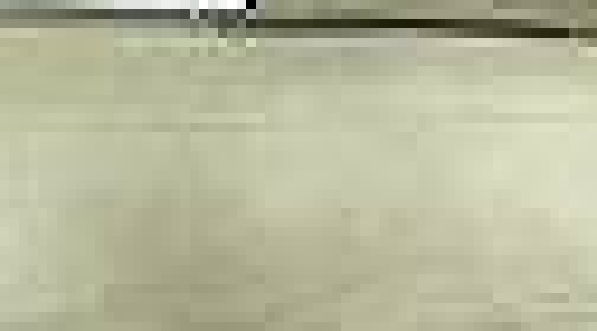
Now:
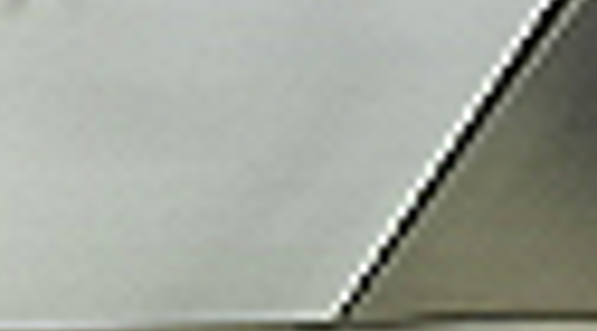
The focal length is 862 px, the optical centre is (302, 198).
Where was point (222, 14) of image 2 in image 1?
out of view
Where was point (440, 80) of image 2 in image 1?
out of view
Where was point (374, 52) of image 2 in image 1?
out of view
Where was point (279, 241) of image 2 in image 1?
out of view
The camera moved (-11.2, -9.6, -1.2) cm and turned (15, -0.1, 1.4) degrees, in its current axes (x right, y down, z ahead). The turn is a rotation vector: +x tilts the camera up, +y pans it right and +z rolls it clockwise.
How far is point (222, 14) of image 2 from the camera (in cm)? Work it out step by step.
Match in image 1: out of view, so can't triangulate
Depth by eye ≈ 64.7 cm
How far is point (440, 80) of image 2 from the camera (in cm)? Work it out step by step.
Match in image 1: out of view, so can't triangulate
Depth by eye ≈ 76.7 cm
